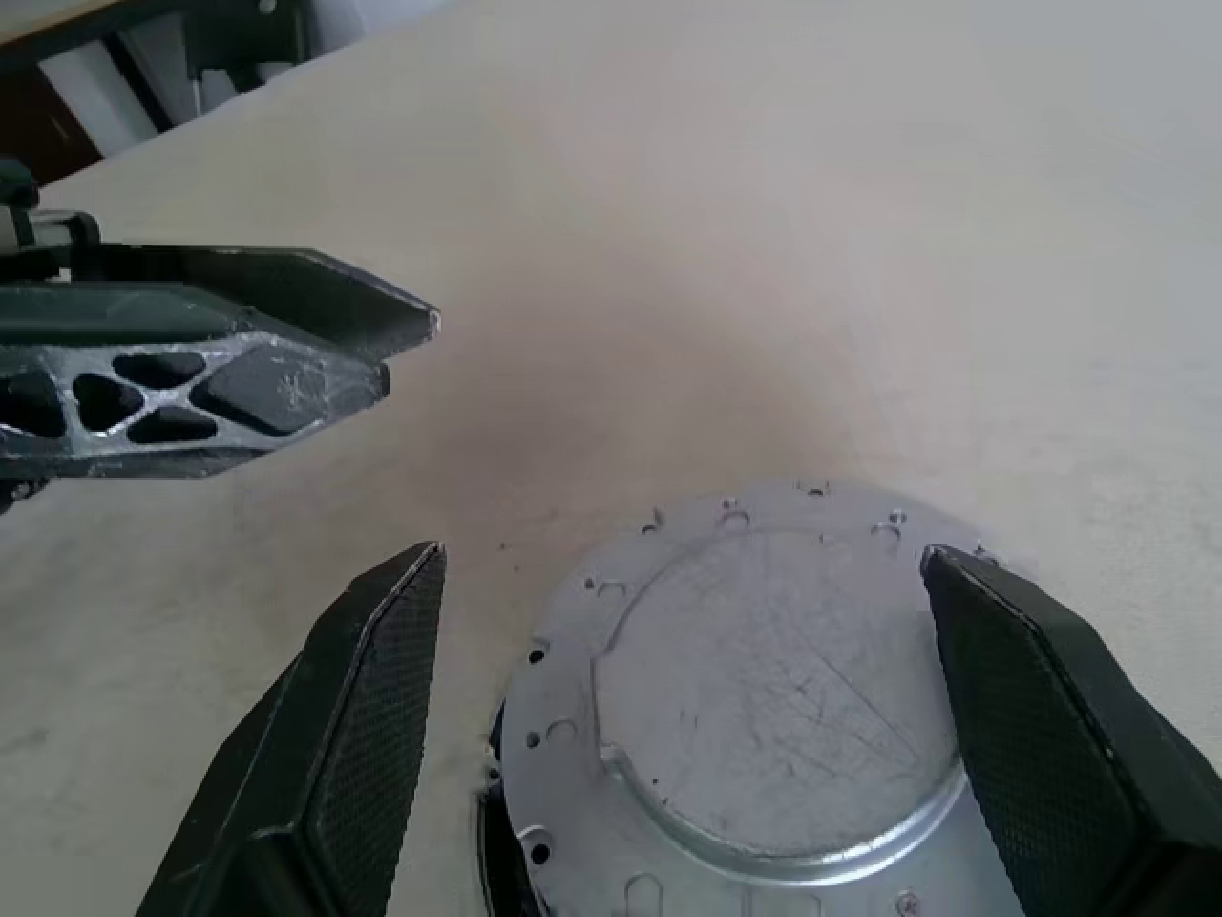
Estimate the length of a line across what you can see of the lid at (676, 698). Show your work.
True size: about 6.0 cm
Edges: (505, 698), (948, 698)
Size in the image = 948 - 505 = 443 px
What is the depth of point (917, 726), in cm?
8.7
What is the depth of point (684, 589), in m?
0.104
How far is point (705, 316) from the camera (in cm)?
21.2
